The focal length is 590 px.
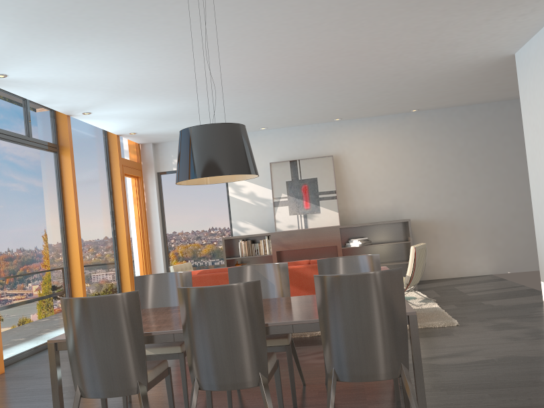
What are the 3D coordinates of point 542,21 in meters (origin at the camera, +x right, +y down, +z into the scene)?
(2.88, -1.94, 6.48)

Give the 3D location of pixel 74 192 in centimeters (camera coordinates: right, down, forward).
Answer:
(-282, -16, 840)

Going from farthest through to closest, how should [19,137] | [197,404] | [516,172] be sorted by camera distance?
[516,172]
[19,137]
[197,404]

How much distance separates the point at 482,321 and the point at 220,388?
425 centimetres

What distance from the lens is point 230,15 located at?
5.27 metres

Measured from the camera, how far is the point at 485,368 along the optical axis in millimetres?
4656

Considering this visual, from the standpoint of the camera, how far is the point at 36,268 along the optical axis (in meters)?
7.49

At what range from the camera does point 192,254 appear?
11.7 m

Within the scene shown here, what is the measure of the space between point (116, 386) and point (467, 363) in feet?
9.57

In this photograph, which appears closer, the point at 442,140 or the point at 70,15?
the point at 70,15

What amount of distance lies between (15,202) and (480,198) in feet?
26.3

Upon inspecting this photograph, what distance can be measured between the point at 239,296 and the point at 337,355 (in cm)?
61

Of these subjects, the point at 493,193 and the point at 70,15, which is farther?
the point at 493,193

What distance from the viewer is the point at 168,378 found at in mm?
3742

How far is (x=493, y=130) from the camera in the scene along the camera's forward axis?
36.4 ft

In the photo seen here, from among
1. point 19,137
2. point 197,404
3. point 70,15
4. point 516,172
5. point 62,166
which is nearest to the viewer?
point 197,404

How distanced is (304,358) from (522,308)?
3.13 m

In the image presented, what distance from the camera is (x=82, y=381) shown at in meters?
3.33

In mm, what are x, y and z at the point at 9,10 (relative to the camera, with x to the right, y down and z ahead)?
(-2063, -1518, 4618)

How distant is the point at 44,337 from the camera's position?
7.51 metres

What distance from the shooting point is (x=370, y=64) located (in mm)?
7446

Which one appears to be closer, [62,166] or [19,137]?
[19,137]

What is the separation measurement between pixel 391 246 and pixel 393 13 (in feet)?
20.0
